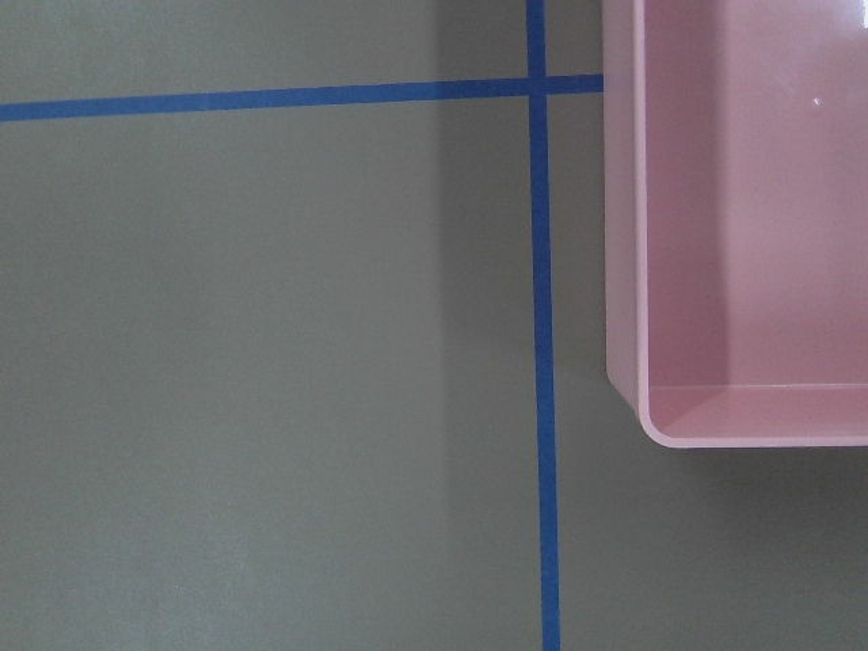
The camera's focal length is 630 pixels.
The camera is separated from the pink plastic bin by three hundred thirty-nine millimetres.
